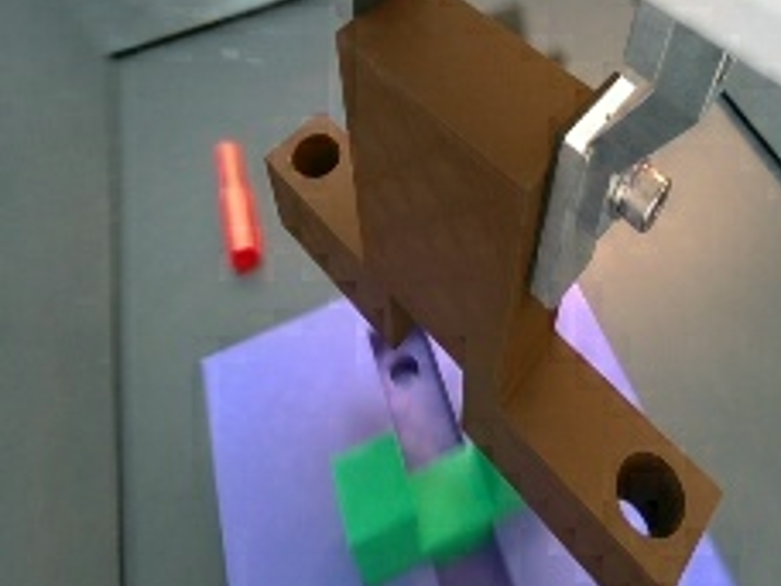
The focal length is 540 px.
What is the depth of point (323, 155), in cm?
23.9
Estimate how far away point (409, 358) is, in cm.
34.6
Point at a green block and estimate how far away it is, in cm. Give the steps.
Position in the image: (375, 498)
Opposite edges: (345, 517), (412, 502)
Apparent size = √((412 − 345)² + (517 − 502)²) = 69 px
Actual size ≈ 2.8 cm
Distance = focal length × actual size ÷ apparent size = 540 × 2.8 ÷ 69 = 21.9 cm
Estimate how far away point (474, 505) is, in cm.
27.0
